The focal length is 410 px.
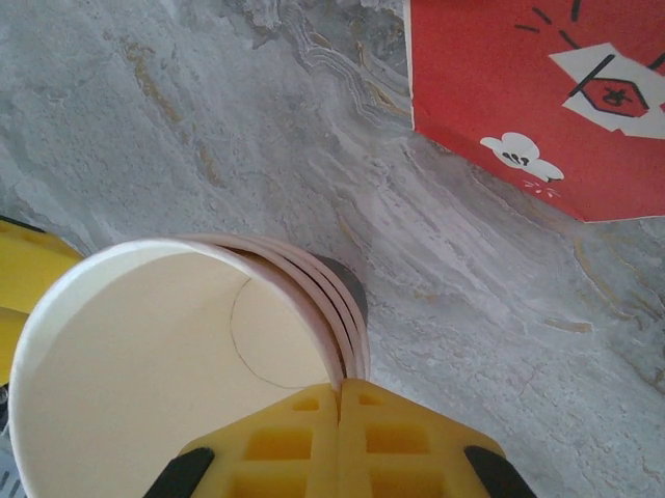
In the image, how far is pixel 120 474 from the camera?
0.119 metres

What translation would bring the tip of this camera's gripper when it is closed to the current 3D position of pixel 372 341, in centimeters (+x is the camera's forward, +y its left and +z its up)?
(15.4, -2.2, -2.1)

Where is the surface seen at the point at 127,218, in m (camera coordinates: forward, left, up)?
(0.276, 0.141, 0.021)

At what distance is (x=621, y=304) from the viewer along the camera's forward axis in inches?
8.69

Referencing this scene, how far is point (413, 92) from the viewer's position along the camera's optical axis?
0.575 feet

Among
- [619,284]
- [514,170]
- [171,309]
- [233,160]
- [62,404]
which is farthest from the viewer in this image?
[233,160]

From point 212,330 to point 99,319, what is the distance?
56mm

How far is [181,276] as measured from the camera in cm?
13.6

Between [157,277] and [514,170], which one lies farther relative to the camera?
[514,170]

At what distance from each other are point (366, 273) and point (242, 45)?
6.44 inches

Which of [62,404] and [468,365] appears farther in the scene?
[468,365]

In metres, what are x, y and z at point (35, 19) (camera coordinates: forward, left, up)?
(0.282, 0.209, 0.162)

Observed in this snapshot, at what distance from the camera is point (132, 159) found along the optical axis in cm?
27.3

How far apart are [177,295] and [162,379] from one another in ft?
0.100

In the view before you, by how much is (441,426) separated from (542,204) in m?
0.193

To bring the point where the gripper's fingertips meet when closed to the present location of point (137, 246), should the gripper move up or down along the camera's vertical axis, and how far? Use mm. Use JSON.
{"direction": "up", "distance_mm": 36}

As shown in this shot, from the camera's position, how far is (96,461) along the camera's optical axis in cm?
11.6

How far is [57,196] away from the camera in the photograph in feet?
0.936

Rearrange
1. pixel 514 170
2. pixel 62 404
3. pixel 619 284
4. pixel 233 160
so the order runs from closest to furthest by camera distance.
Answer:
pixel 62 404 → pixel 514 170 → pixel 619 284 → pixel 233 160

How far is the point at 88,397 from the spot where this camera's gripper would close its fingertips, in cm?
7.8

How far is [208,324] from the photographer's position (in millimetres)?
166

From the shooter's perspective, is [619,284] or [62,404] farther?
[619,284]

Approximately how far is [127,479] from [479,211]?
8.08 inches

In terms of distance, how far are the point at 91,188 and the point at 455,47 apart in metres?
0.260

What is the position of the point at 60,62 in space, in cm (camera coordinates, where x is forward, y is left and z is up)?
(28.0, 19.1, 13.1)

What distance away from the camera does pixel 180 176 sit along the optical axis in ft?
0.876

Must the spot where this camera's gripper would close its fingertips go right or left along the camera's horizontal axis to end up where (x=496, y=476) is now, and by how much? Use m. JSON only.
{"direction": "right", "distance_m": 0.021}
